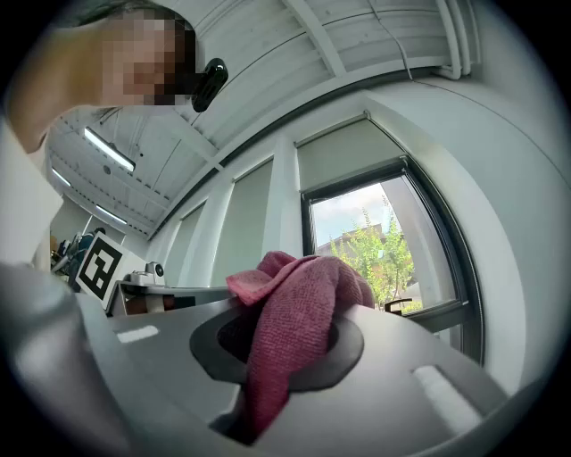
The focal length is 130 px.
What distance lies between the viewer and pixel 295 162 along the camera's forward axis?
1.090 m

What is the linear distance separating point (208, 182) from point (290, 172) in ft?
5.041

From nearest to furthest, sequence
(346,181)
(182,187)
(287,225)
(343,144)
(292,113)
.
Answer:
(287,225) → (346,181) → (343,144) → (292,113) → (182,187)

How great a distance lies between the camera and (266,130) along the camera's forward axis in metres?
1.288

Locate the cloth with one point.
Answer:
[293,336]

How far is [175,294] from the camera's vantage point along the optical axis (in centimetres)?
10.2

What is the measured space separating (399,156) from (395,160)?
3.4cm

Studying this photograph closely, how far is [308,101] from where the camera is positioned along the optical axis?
98.6 centimetres

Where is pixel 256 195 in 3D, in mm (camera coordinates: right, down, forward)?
(-278, -300, 1263)

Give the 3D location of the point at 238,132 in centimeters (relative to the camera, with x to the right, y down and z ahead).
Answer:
(-56.4, -113.2, 139.1)

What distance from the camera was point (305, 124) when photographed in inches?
42.42

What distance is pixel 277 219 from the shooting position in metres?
0.601

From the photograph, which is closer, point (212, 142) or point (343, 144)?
point (343, 144)

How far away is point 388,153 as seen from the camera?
68.0cm

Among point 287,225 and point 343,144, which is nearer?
point 287,225

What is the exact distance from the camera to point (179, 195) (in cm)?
204.1

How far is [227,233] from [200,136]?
132.3 centimetres

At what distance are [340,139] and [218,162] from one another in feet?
4.776
